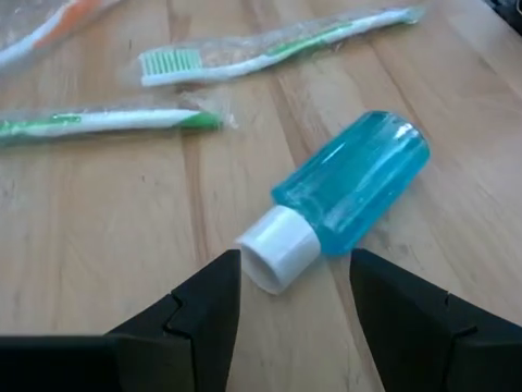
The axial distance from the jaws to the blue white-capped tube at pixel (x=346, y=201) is twenty millimetres.
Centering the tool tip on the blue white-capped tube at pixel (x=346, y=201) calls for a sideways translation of twenty millimetres right.
